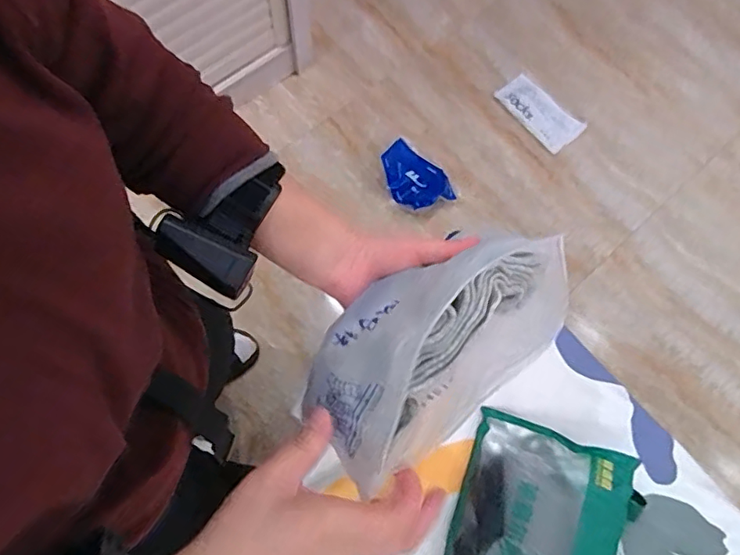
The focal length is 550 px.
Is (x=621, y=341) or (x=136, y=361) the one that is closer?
(x=136, y=361)

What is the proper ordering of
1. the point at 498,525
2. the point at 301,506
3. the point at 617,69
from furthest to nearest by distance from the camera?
the point at 617,69
the point at 498,525
the point at 301,506

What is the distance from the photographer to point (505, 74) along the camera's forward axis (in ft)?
5.46

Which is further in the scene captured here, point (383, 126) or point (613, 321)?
point (383, 126)

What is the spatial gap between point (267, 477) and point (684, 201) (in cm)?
156.9

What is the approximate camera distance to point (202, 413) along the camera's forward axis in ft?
1.42

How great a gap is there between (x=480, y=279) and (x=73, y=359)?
0.24 metres

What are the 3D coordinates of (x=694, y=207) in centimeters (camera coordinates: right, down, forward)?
(89.8, -19.4, 151.2)

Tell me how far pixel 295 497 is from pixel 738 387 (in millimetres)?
1413

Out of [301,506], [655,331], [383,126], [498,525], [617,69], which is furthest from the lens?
[617,69]

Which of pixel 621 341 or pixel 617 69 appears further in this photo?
pixel 617 69

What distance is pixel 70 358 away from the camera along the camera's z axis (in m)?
0.24

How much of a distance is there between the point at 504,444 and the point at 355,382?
15.20 inches

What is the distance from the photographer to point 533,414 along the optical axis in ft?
2.27

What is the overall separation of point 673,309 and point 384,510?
4.482 ft

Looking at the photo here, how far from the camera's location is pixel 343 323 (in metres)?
0.39

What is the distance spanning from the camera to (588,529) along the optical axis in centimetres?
60.9

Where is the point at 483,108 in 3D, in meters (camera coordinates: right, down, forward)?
(0.334, -0.500, 1.612)

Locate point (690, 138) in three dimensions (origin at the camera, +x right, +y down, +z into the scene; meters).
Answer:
(0.935, -0.405, 1.594)

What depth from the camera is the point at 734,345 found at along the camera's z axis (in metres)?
1.37

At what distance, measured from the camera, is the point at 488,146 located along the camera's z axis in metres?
1.60

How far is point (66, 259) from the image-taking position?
0.746ft

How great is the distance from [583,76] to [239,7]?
1.02m
